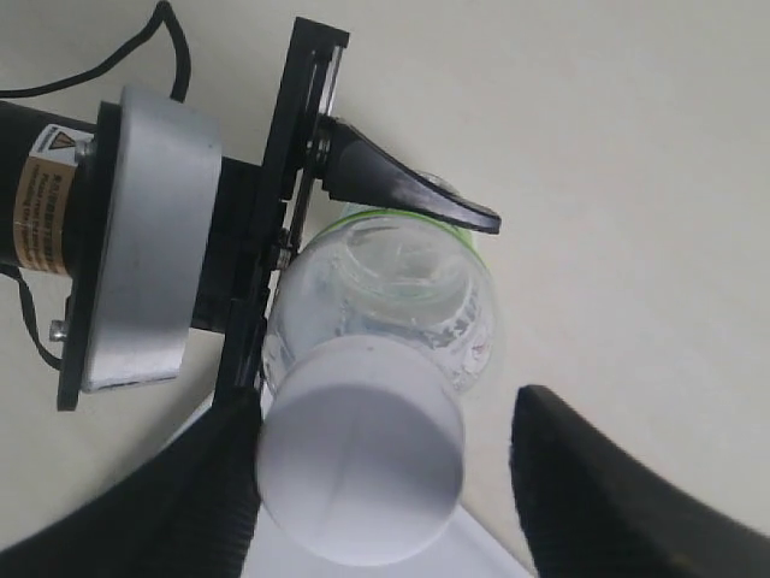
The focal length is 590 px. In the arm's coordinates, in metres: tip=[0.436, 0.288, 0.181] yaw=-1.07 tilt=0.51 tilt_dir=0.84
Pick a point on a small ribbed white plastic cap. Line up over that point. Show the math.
Small ribbed white plastic cap: pixel (362, 463)
Going straight down, the gripper lands at: (391, 430)
Offset right in the picture ~ 0.000 m
Offset up in the picture ~ -0.001 m
Picture right, in the arm's axes = (cos(yaw), sin(yaw)) = (cos(-1.07), sin(-1.07)) = (0.480, -0.877)
Picture up, in the arm's axes = (-sin(yaw), cos(yaw)) = (0.877, 0.480)
Move = offset right * picture right + offset up * picture up = 0.000 * (0.480, -0.877) + (-0.001) * (0.877, 0.480) = (-0.001, 0.000) m
Target = tip + move = (0.436, 0.288) + (-0.001, 0.000) = (0.435, 0.288) m
Length of the move = sqrt((-0.001)**2 + 0.000**2) = 0.001 m
Lined up before moving (within 0.02 m)? 0.001 < 0.02, so yes
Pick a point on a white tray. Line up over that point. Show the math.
White tray: pixel (487, 560)
Going straight down, the gripper lands at: (391, 430)
Offset right in the picture ~ 0.021 m
Offset up in the picture ~ -0.091 m
Picture right, in the arm's axes = (cos(yaw), sin(yaw)) = (cos(-1.07), sin(-1.07)) = (0.480, -0.877)
Picture up, in the arm's axes = (-sin(yaw), cos(yaw)) = (0.877, 0.480)
Move = offset right * picture right + offset up * picture up = 0.021 * (0.480, -0.877) + (-0.091) * (0.877, 0.480) = (-0.070, -0.062) m
Target = tip + move = (0.436, 0.288) + (-0.070, -0.062) = (0.366, 0.226) m
Length of the move = sqrt((-0.070)**2 + (-0.062)**2) = 0.094 m
Lined up before moving (within 0.02 m)? 0.094 >= 0.02, so no
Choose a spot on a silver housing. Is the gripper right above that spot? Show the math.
Silver housing: pixel (138, 241)
Going straight down, the gripper lands at: (391, 430)
Offset right in the picture ~ -0.055 m
Offset up in the picture ~ 0.038 m
Picture right, in the arm's axes = (cos(yaw), sin(yaw)) = (cos(-1.07), sin(-1.07)) = (0.480, -0.877)
Picture up, in the arm's axes = (-sin(yaw), cos(yaw)) = (0.877, 0.480)
Move = offset right * picture right + offset up * picture up = -0.055 * (0.480, -0.877) + 0.038 * (0.877, 0.480) = (0.007, 0.066) m
Target = tip + move = (0.436, 0.288) + (0.007, 0.066) = (0.443, 0.354) m
Length of the move = sqrt(0.007**2 + 0.066**2) = 0.066 m
Lined up (within 0.02 m)? 0.066 >= 0.02, so no
